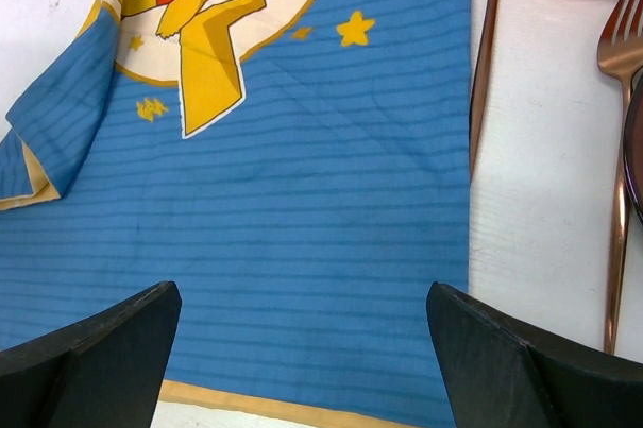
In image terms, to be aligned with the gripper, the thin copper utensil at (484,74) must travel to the left.
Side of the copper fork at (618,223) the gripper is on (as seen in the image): left
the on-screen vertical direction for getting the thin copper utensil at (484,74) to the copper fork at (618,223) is down
